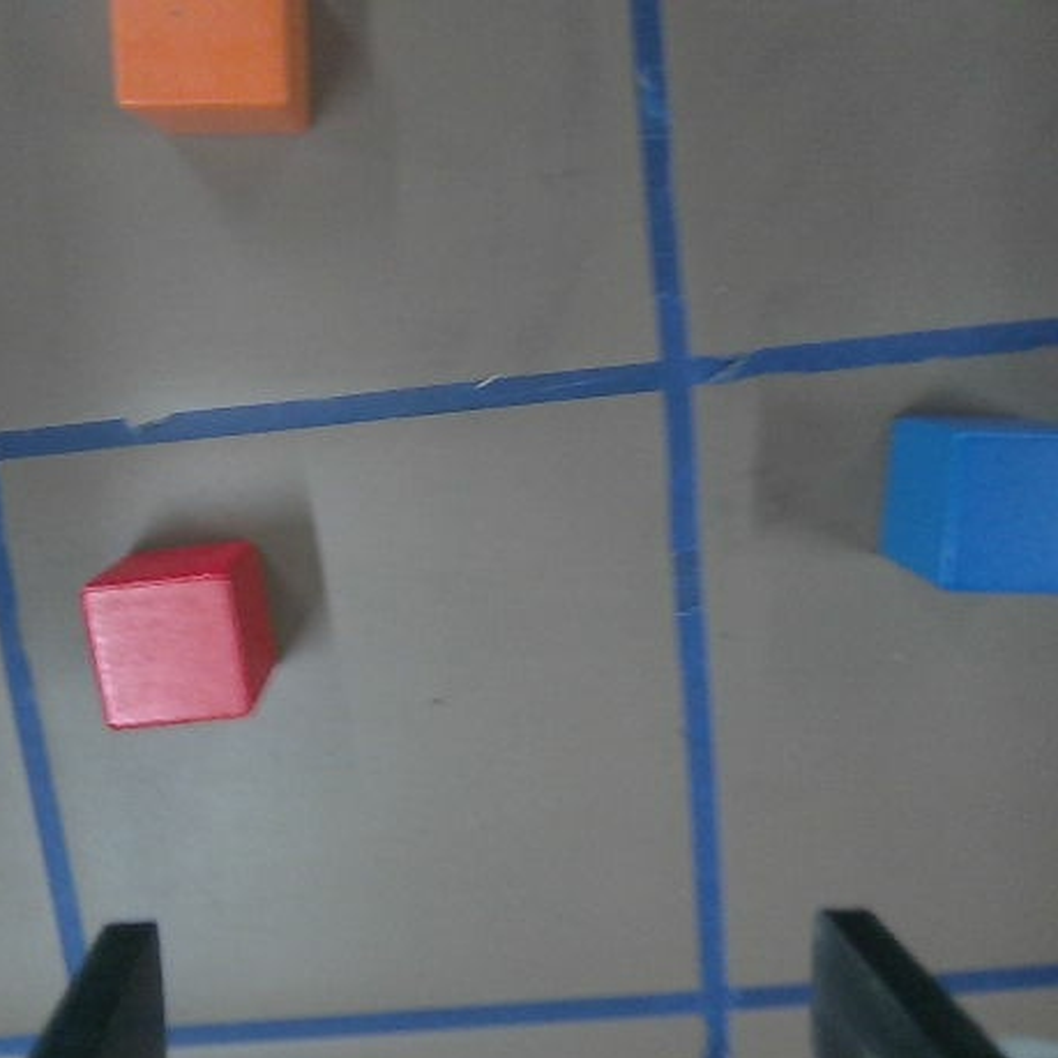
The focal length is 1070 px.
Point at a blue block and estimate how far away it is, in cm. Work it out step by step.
Location: (1003, 505)
Edges: (993, 591), (1011, 420)
Span in pixels = sqrt((1011 - 993)^2 + (591 - 420)^2) = 172 px
Actual span ≈ 5.2 cm
Depth = focal length * actual span / span in pixels = 1070 * 5.2 / 172 = 32.3 cm
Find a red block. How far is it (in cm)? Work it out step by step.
Location: (178, 623)
Edges: (90, 646), (271, 625)
Span in pixels = sqrt((271 - 90)^2 + (646 - 625)^2) = 182 px
Actual span ≈ 6.2 cm
Depth = focal length * actual span / span in pixels = 1070 * 6.2 / 182 = 36.5 cm
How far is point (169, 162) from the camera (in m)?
0.355
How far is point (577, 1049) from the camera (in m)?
0.417
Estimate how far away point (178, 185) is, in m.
0.356
